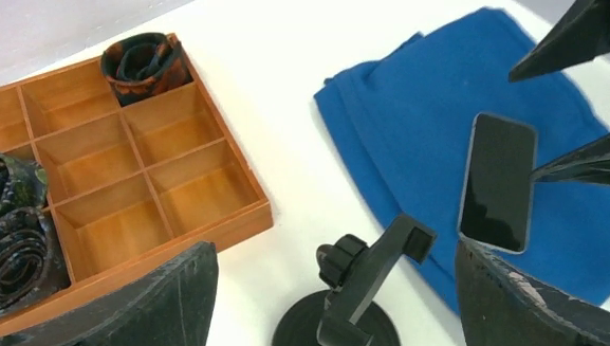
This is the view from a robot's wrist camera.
estimated depth of the surface at (337,64): 58.5 centimetres
the surface at (208,31) behind the surface at (505,77) (depth): 11.2 centimetres
range the surface at (359,79) to the surface at (337,64): 9.6 centimetres
depth to the surface at (275,238): 45.1 centimetres
the surface at (1,83) compared to the surface at (359,79), nearer: the surface at (359,79)
direct distance the surface at (505,77)–the surface at (208,31): 38.0 centimetres
d(the surface at (1,83), the surface at (275,238)): 39.2 centimetres
depth at the surface at (196,254): 13.0 centimetres
